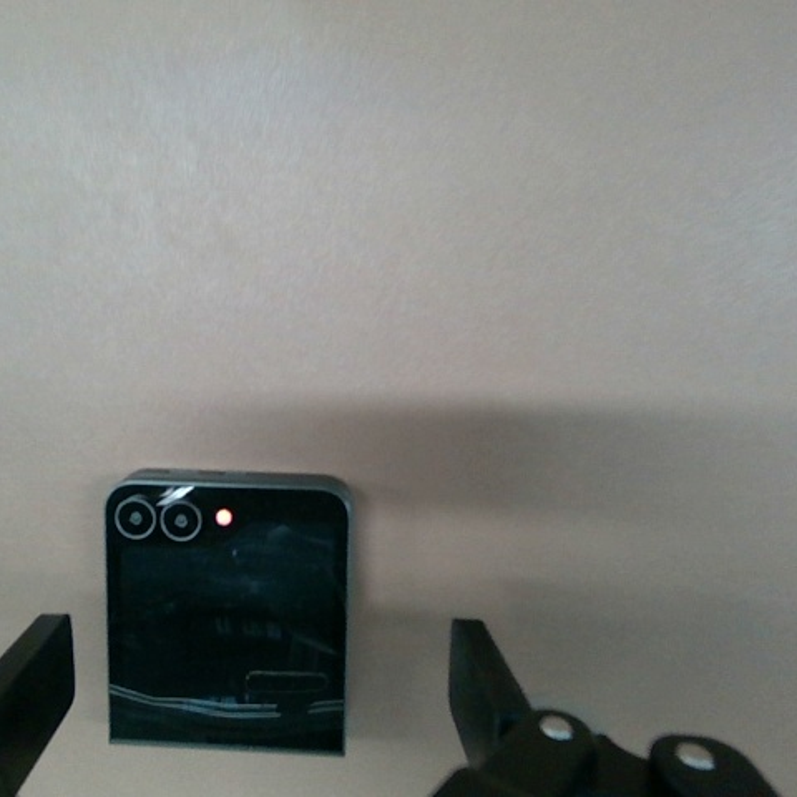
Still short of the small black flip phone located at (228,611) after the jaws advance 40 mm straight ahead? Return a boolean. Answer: false
